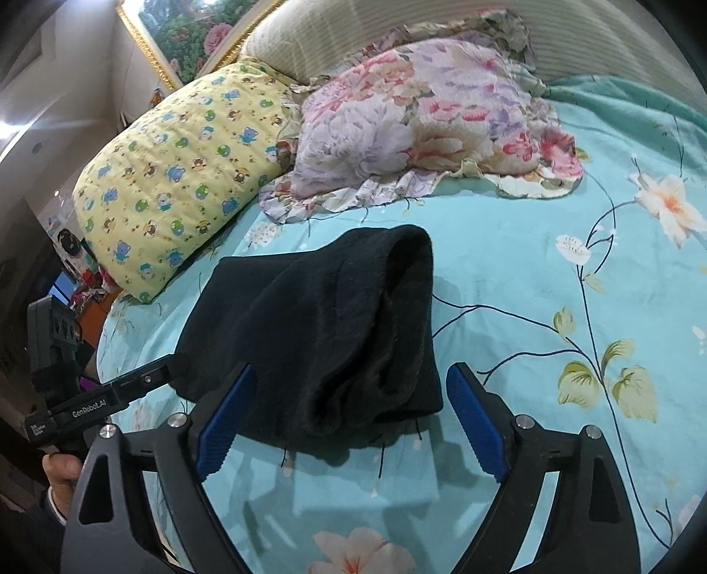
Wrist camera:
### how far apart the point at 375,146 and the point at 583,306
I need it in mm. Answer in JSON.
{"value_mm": 289}

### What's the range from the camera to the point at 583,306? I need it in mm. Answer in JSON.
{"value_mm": 137}

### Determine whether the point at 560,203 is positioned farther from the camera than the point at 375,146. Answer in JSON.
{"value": false}

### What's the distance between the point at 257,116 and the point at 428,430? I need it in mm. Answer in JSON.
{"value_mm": 546}

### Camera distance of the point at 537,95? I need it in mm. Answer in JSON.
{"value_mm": 225}

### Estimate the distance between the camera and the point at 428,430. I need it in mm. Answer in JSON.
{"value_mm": 148}

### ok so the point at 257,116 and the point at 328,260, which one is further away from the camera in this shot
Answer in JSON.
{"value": "point at 257,116"}

